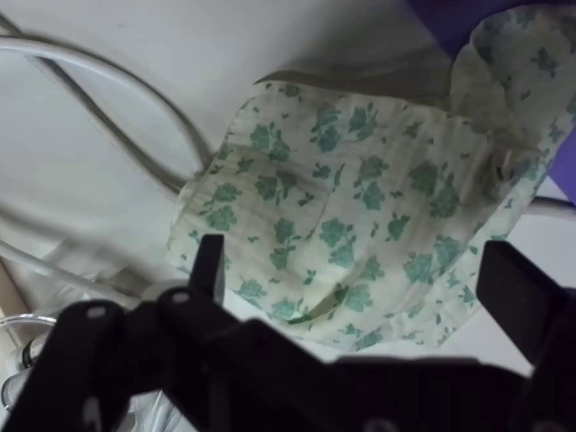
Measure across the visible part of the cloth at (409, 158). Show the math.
True size ≈ 15.2 cm
Edges: (265, 81), (518, 217)
Apparent size = √((518 − 265)² + (217 − 81)²) = 287 px
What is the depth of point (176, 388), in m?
0.115
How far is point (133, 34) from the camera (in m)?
0.285
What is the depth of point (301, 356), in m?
0.088
